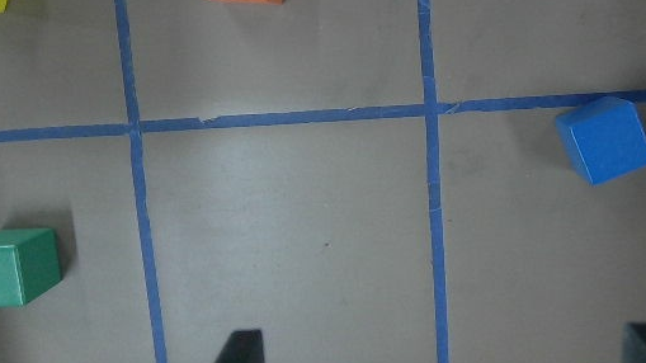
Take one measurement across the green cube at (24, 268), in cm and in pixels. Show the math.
Real size ≈ 6.2 cm
Edges: (24, 229), (24, 303)
Size in pixels = 303 - 229 = 74 px
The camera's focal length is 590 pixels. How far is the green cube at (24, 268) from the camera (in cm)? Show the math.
Distance = focal length * real size / size in pixels = 590 * 6.2 / 74 = 49.4 cm
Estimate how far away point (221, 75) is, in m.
0.48
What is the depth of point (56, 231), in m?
0.50
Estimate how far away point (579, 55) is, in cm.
47.1
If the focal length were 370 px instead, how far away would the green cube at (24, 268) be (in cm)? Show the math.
Distance = focal length * real size / size in pixels = 370 * 6.2 / 74 = 31.0 cm
